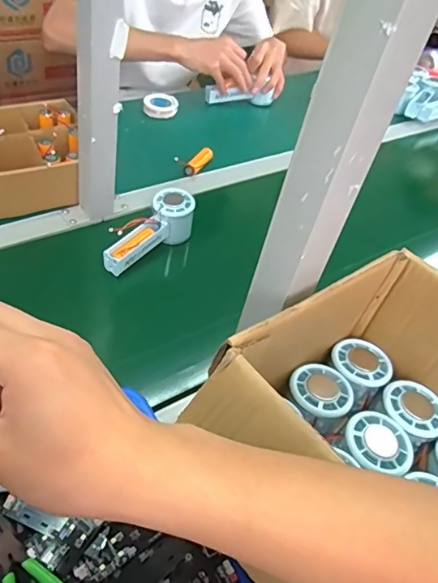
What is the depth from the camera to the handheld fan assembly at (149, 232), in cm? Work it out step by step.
Opposite edges: (189, 192), (114, 276)
Physical size across the line of sight ≈ 15.2 cm
Apparent size = √((189 − 114)² + (276 − 192)²) = 113 px
Focal length ≈ 490 px
Depth = focal length × physical size ÷ apparent size = 490 × 15.2 ÷ 113 = 65.9 cm
